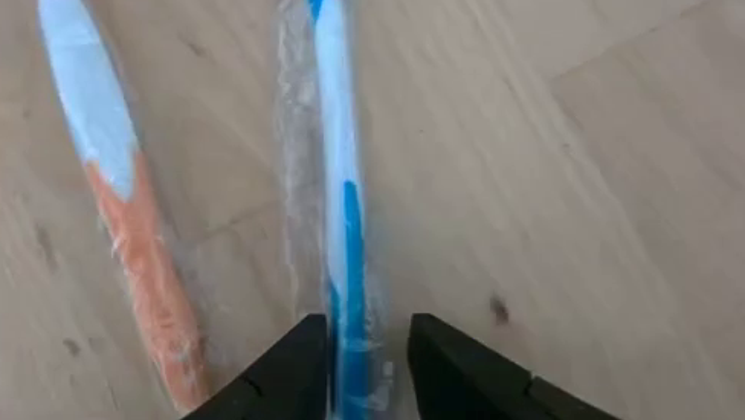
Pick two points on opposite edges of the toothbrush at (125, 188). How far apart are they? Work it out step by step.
Actual span ≈ 1.3 cm
Edges: (96, 198), (149, 181)
Apparent span = √((149 - 96)² + (198 - 181)²) = 56 px
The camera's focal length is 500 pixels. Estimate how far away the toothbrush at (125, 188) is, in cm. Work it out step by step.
Depth = focal length · actual span / apparent span = 500 · 1.3 / 56 = 11.6 cm
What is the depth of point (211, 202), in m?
0.115
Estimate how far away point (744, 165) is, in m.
0.103
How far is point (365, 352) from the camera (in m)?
0.107
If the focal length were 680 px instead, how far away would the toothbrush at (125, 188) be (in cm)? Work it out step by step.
Depth = focal length · actual span / apparent span = 680 · 1.3 / 56 = 15.8 cm
